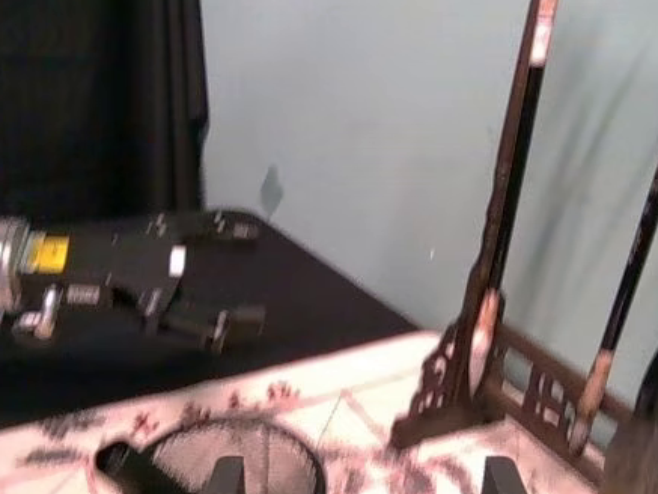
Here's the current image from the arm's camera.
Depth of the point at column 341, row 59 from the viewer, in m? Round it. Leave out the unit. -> 0.65
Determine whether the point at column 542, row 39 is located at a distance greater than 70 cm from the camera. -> No.
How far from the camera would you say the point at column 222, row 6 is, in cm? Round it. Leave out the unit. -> 84
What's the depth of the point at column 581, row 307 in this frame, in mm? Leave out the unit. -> 451
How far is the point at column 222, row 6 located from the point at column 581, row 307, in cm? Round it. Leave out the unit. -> 64
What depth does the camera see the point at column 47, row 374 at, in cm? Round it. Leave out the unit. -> 47
